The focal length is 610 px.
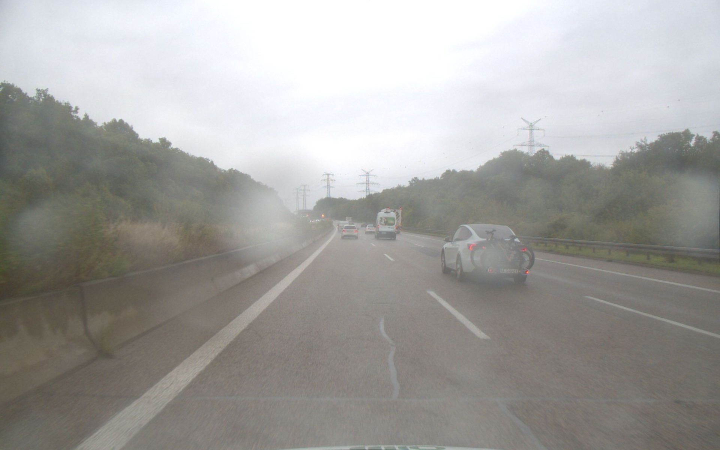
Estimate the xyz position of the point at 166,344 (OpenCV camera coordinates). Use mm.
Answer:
(-2534, 1496, 7691)

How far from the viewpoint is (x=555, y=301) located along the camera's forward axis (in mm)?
14143

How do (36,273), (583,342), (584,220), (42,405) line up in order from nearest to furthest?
1. (42,405)
2. (36,273)
3. (583,342)
4. (584,220)

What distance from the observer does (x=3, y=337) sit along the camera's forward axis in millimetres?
5111

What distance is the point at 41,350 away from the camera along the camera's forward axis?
5.61 m

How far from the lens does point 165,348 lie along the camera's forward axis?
7.44 metres

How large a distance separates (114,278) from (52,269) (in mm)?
1365

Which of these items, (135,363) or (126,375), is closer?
(126,375)

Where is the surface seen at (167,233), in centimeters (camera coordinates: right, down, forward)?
(-366, 21, 1118)

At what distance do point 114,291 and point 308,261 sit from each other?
18524 millimetres

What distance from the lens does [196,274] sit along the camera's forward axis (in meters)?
11.2

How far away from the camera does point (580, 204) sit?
184ft

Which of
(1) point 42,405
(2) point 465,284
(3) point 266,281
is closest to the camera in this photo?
(1) point 42,405

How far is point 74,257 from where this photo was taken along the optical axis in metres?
6.78

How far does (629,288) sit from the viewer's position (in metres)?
16.1

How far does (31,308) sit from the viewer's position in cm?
560

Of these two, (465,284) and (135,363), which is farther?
(465,284)

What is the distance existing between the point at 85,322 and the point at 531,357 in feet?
16.8

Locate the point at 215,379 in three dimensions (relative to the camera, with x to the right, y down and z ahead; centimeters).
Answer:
(-154, 154, 619)

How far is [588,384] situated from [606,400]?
0.66m

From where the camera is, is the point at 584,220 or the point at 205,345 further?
the point at 584,220

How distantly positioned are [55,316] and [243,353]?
84.4 inches

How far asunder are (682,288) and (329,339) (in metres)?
12.1
